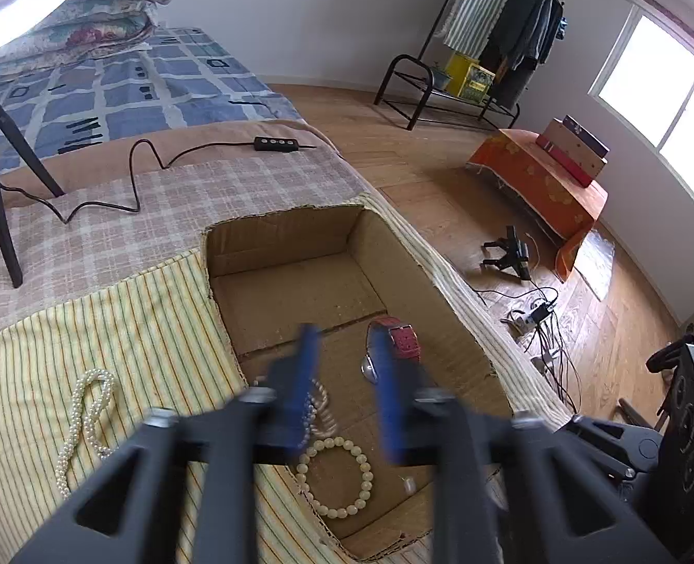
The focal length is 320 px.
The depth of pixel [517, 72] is 168.3cm.
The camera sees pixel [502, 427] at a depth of 7.4cm.
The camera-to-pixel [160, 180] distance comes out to 32.3cm.
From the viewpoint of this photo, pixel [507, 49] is 145.2cm away.
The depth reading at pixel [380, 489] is 20.5cm.
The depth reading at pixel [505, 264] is 99.9cm.
